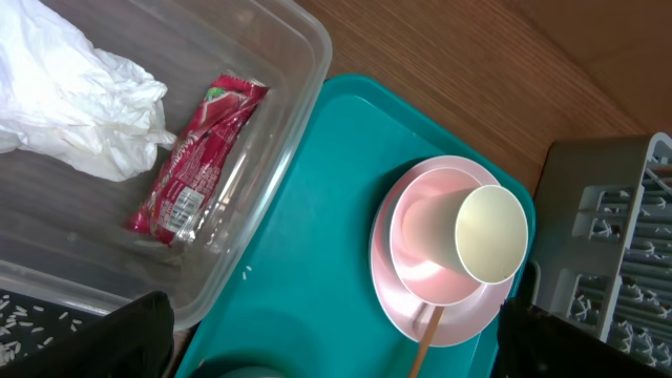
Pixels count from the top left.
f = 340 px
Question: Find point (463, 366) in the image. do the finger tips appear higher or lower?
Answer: higher

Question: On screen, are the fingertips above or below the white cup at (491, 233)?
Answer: below

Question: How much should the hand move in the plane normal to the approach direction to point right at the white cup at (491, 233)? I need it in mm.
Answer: 119 to the right; 73 down

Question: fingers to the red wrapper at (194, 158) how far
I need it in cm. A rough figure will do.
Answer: 19

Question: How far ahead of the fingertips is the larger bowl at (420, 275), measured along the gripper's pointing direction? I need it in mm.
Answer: 191

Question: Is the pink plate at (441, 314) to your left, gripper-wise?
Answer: no

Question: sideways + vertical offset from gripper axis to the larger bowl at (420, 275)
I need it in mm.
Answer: 81 to the right; 148 down

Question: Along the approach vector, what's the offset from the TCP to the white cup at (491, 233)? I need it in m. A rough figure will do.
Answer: 0.15

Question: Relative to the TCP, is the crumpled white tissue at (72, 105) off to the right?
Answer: no

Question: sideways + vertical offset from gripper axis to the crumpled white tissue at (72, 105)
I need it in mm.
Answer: 156 to the left; 29 up

